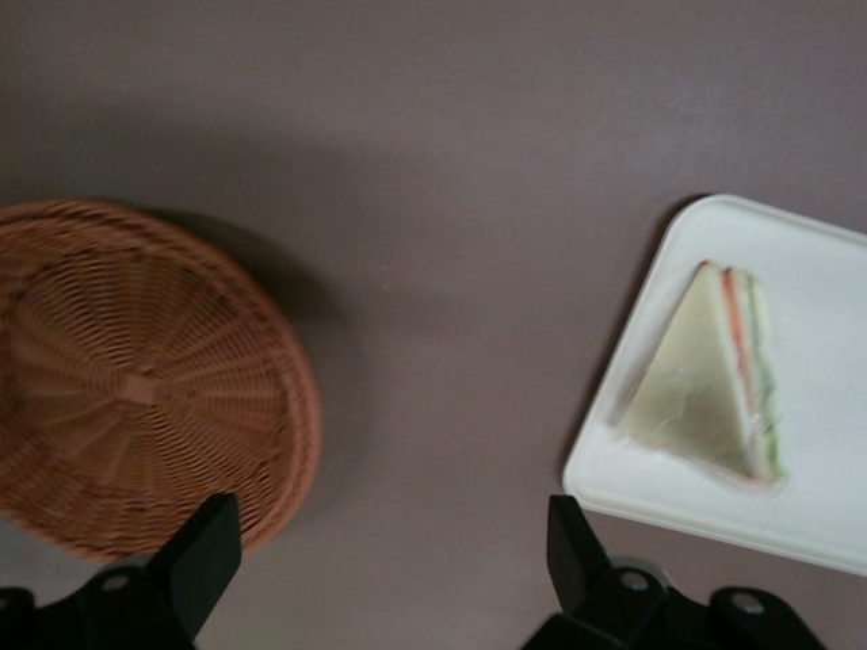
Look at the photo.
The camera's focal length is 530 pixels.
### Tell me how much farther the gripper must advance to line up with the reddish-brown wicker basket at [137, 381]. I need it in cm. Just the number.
24.7

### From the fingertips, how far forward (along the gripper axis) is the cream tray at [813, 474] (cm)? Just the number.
25.7

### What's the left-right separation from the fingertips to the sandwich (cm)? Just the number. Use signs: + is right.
22.3

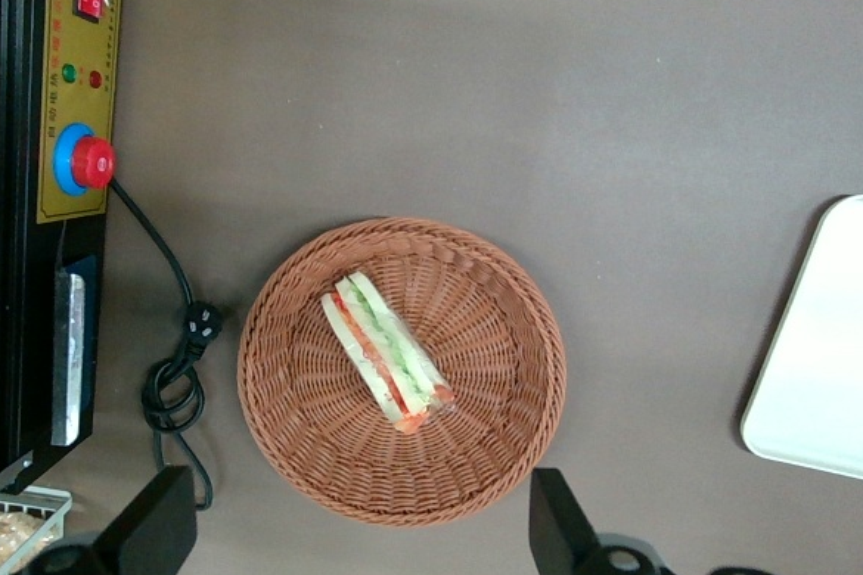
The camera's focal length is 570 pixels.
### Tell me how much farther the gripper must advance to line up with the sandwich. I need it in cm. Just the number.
30.0

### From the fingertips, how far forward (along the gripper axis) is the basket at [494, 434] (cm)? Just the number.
37.8

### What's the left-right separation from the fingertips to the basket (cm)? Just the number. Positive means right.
9.8

